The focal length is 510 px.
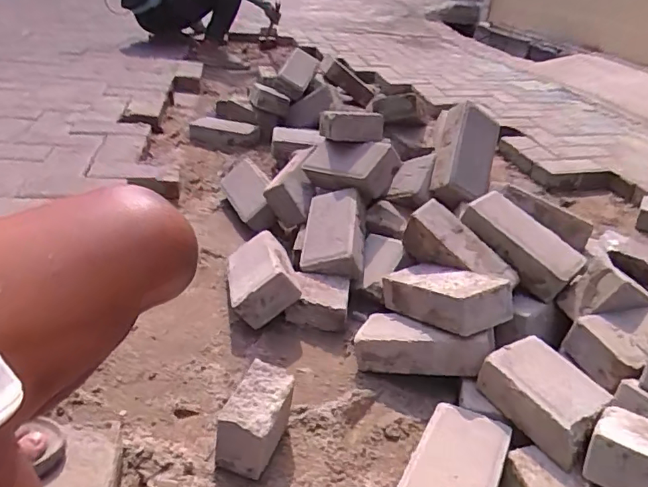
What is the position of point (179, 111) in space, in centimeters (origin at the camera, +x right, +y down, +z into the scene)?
(-52.3, -48.1, 186.7)

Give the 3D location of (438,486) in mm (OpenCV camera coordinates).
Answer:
(137, 291, 604)

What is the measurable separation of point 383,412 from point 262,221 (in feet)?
1.835

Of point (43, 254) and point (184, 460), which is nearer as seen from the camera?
point (43, 254)

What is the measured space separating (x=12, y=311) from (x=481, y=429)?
0.570 m

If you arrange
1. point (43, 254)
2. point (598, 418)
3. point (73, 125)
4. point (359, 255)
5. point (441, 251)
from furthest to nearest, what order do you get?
point (73, 125) → point (359, 255) → point (441, 251) → point (598, 418) → point (43, 254)

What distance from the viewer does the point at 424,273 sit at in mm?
883

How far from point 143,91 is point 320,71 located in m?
0.614

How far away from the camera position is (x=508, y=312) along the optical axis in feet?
2.505

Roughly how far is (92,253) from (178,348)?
50.1 cm

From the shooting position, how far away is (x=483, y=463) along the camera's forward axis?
62.2 cm

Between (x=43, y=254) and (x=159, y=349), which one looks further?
(x=159, y=349)

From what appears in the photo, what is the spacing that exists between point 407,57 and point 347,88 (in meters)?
1.054

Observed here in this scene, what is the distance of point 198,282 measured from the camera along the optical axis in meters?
0.982

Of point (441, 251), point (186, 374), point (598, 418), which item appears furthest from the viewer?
point (441, 251)

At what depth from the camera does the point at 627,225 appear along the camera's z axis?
1.289 meters

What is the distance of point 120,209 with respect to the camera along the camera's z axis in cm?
38.0

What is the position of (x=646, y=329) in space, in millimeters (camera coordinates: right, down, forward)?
(487, 130, 747)

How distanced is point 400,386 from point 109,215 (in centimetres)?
56.0

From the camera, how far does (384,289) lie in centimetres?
89.0

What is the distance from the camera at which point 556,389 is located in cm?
66.3

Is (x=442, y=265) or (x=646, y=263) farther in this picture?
(x=646, y=263)

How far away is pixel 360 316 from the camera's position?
3.113ft
